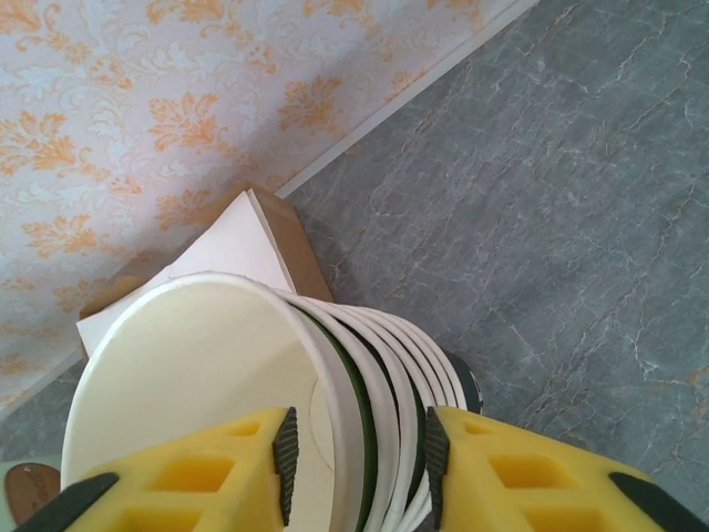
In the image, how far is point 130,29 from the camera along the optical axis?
9.62 inches

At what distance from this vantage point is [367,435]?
0.308 feet

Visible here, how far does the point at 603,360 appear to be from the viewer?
247 mm

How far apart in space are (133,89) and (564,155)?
11.06 inches

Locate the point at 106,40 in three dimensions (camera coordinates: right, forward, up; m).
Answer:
(-0.143, 0.244, 0.126)

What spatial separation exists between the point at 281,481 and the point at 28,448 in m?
0.54

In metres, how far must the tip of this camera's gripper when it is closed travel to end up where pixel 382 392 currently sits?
0.01

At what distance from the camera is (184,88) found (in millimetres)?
287

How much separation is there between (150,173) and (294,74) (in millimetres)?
134

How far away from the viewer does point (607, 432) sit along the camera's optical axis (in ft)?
0.78

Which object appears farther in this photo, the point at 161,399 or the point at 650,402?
the point at 650,402

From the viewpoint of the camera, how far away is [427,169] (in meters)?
0.32

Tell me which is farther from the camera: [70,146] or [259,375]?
[70,146]

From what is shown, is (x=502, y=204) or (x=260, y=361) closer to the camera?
(x=260, y=361)

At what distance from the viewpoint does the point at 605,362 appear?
0.25m

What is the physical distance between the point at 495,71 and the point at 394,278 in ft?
0.56

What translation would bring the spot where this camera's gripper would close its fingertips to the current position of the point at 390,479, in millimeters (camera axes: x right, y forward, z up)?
(7, 7, -16)

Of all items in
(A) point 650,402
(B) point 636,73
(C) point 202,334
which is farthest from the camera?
(B) point 636,73

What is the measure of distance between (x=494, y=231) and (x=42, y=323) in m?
0.43

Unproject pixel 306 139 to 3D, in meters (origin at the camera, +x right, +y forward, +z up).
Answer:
(-0.045, 0.371, 0.106)

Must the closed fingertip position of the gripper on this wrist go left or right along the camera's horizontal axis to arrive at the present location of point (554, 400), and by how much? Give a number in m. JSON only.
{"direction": "right", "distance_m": 0.115}

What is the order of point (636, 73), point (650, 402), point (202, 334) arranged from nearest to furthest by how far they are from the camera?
1. point (202, 334)
2. point (650, 402)
3. point (636, 73)

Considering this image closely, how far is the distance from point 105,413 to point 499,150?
27.6 cm

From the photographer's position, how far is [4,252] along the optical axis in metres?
0.34

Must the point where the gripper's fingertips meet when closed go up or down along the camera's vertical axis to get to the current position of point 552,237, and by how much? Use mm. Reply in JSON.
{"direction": "up", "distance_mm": 51}

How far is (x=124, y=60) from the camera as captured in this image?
0.26 metres

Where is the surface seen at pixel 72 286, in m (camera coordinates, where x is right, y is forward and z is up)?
(-0.266, 0.399, -0.022)
